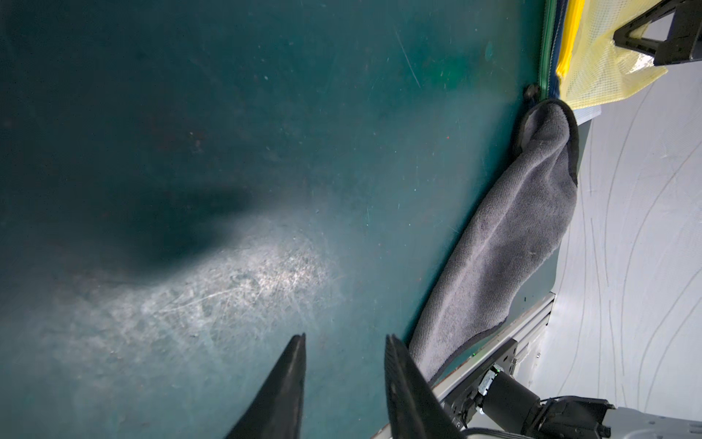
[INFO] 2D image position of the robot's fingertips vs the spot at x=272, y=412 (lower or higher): higher
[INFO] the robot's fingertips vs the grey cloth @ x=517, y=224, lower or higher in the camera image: lower
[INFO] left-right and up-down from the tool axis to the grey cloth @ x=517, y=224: 0.187 metres to the right; 0.044 metres down
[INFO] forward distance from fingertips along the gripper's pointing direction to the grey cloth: 0.175 metres
